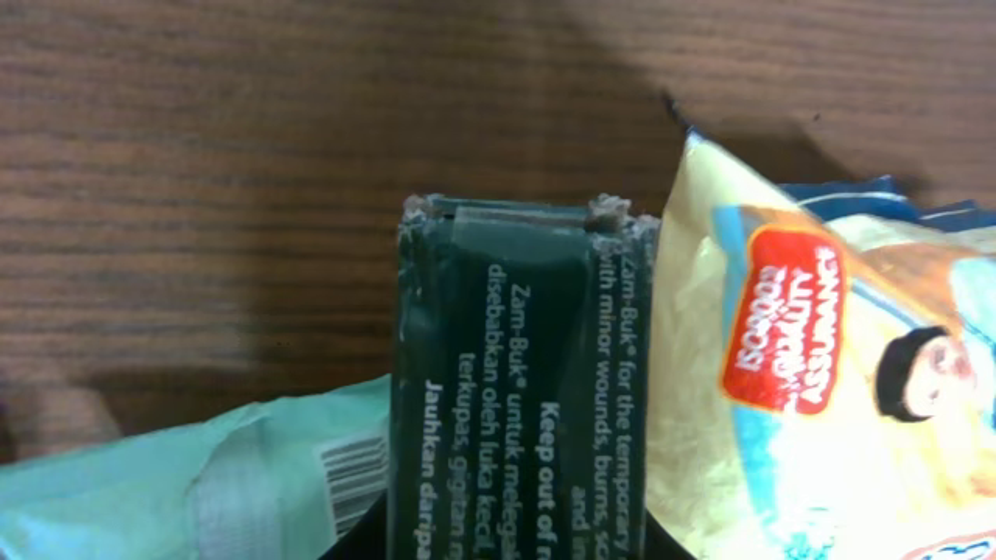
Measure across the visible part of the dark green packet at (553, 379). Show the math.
Actual span: about 3.2 cm
Opposite edges: (396, 373), (644, 384)
Span in pixels = sqrt((644 - 396)^2 + (384 - 373)^2) = 248 px
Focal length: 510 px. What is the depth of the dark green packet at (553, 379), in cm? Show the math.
Depth = focal length * actual span / span in pixels = 510 * 3.2 / 248 = 6.6 cm
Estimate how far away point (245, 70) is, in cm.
11.5
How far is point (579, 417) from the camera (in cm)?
6.3
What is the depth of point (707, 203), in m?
0.10
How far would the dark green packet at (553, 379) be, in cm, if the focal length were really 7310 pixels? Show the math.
Depth = focal length * actual span / span in pixels = 7310 * 3.2 / 248 = 94.3 cm
